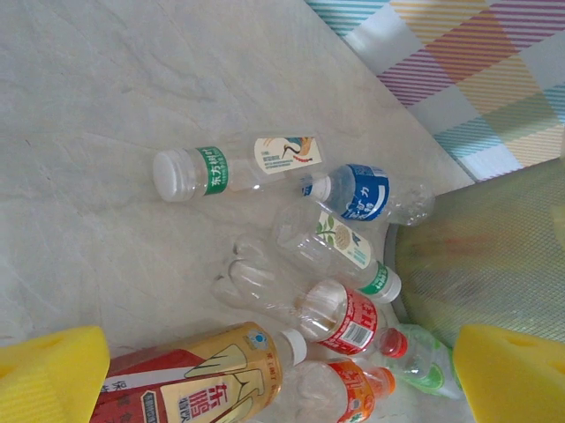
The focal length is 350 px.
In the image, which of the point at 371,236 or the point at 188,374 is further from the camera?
the point at 371,236

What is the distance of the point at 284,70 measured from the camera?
418 millimetres

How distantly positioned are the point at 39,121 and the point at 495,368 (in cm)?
29.6

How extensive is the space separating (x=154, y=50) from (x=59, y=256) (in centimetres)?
19.9

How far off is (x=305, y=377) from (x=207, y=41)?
1.104ft

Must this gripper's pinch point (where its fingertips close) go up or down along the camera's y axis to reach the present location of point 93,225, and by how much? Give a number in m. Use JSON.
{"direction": "up", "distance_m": 0.026}

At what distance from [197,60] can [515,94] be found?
1.603 feet

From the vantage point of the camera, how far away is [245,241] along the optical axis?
283 mm

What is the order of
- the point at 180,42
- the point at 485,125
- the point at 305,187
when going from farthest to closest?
the point at 485,125
the point at 305,187
the point at 180,42

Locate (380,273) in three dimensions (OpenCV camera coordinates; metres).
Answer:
(0.112, 0.066, 0.375)

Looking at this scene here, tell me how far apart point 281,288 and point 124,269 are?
0.13 meters

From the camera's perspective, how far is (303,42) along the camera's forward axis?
1.479 feet

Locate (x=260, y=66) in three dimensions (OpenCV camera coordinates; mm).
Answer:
(-19, -167, 395)

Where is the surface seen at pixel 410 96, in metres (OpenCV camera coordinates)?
(0.224, -0.196, 0.582)

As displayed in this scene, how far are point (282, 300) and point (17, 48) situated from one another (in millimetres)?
279

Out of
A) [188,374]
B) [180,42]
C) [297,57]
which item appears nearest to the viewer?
[188,374]

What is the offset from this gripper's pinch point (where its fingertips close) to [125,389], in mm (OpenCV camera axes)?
(-85, 63, 97)

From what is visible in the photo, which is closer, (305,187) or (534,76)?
(305,187)

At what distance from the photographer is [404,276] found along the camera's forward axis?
0.43 metres

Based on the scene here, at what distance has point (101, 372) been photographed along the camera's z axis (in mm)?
91

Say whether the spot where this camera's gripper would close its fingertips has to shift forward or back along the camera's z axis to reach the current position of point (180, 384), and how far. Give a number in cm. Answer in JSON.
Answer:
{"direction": "forward", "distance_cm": 11.4}

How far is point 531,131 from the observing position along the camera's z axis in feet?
1.93

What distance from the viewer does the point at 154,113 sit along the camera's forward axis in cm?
30.3

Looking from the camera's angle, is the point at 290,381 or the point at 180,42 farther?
the point at 180,42

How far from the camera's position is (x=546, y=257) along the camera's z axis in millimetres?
313

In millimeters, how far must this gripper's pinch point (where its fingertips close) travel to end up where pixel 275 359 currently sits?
176

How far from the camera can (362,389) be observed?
31.3 cm
